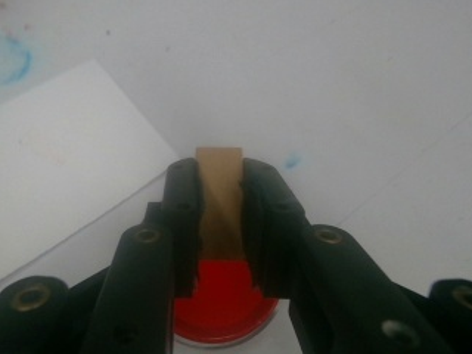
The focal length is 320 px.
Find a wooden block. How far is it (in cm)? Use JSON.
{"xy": [220, 160], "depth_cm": 9.8}
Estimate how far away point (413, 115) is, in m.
0.225
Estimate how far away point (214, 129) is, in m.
0.207
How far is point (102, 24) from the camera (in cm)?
23.5
